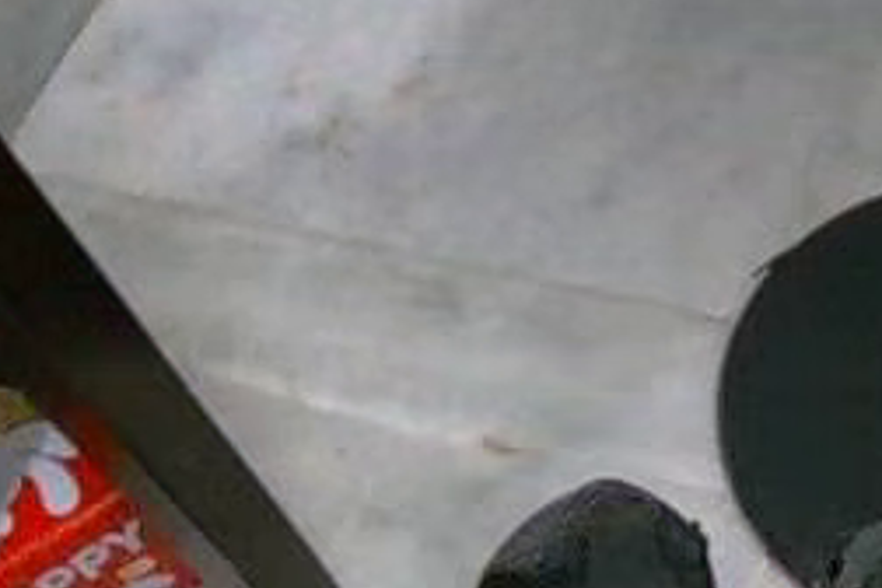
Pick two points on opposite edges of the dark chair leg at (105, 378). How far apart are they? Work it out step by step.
Actual span ≈ 4.3 cm
Edge pixels: (57, 415), (152, 343)
Span in pixels = √((152 − 57)² + (415 − 343)²) = 119 px
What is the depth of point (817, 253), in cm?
80.1
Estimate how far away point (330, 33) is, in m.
0.920
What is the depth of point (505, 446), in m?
0.787
